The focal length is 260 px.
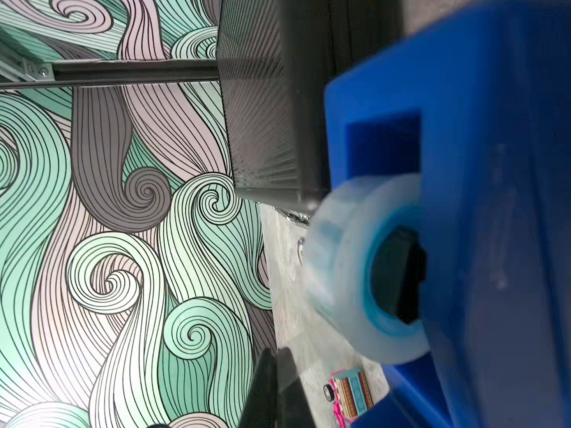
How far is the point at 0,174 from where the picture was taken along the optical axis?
0.468 metres

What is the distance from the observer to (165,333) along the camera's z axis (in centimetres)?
59.6

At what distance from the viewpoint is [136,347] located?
0.578 metres

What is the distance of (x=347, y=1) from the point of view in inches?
4.96

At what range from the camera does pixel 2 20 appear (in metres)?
0.344

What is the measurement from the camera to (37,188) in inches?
19.28

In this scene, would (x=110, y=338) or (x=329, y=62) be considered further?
(x=110, y=338)

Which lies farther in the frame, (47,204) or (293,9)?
(47,204)

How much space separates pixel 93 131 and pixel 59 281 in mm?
299

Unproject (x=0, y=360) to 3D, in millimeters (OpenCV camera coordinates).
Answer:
(-571, 274, 491)

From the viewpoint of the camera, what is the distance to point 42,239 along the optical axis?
49.9 cm

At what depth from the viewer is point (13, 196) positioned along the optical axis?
18.79 inches

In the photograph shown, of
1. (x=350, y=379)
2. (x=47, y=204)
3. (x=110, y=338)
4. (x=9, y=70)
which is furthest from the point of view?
(x=110, y=338)

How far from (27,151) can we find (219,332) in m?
0.538

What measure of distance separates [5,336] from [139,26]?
24.07 inches

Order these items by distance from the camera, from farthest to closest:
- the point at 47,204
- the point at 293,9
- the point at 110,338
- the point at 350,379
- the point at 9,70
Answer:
1. the point at 110,338
2. the point at 47,204
3. the point at 9,70
4. the point at 350,379
5. the point at 293,9

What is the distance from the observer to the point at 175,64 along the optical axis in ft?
1.755

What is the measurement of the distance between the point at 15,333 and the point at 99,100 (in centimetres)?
47.0

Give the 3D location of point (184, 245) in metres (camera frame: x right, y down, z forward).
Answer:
(-0.235, 0.067, 0.594)

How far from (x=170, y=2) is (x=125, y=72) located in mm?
207

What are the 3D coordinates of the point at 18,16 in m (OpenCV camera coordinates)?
(-0.373, -0.257, 0.343)

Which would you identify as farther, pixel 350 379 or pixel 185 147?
pixel 185 147

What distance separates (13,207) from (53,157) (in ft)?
0.382
